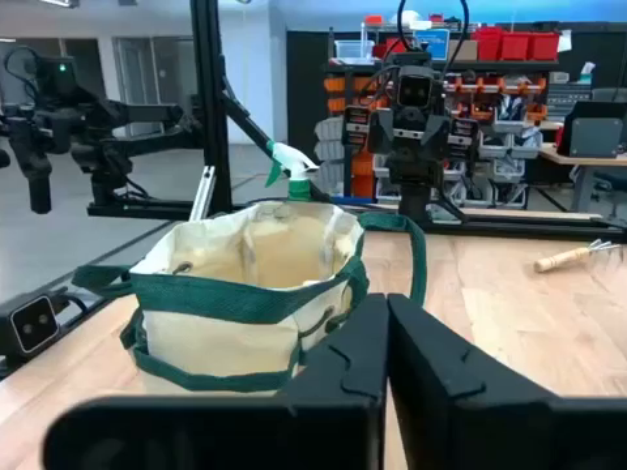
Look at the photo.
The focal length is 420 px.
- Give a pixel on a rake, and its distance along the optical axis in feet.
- (575,256), 2.0 feet
